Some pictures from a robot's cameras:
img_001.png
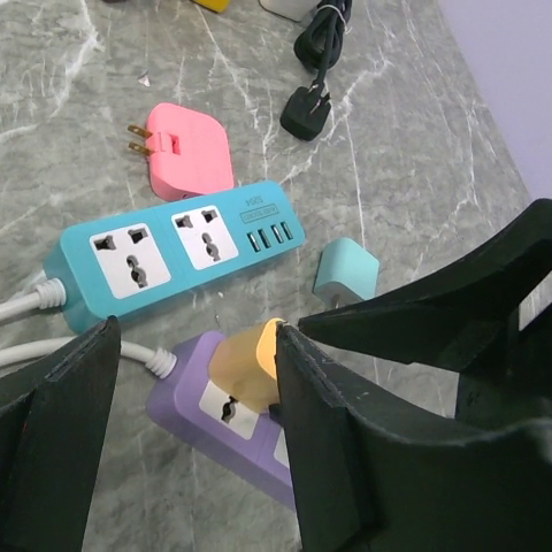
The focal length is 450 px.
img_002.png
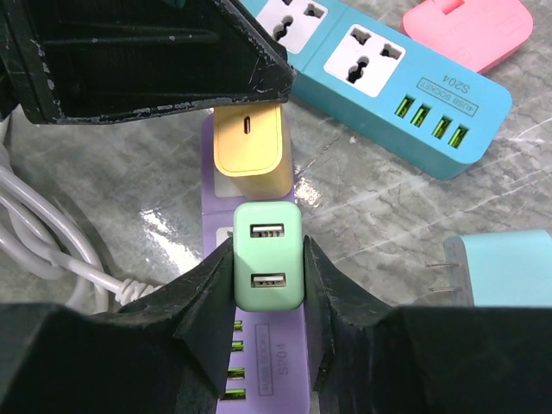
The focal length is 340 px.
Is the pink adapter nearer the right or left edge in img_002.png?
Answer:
right
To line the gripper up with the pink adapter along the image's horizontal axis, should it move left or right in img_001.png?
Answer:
left
